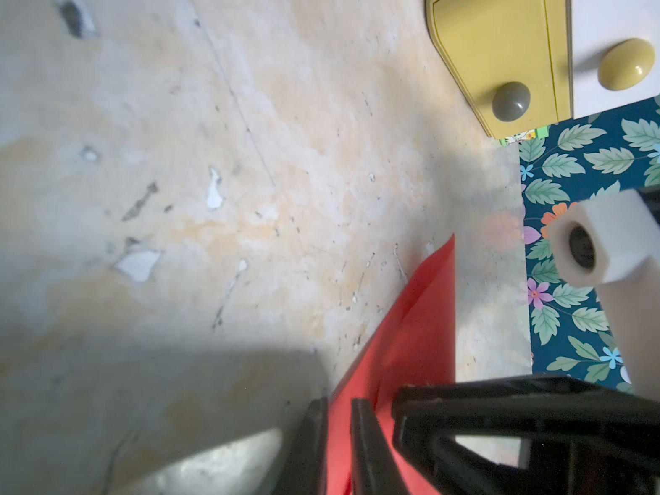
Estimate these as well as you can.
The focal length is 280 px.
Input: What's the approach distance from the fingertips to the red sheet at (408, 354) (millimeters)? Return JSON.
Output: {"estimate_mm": 37}
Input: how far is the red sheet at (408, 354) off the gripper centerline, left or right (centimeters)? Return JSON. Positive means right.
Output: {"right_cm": 3.0}
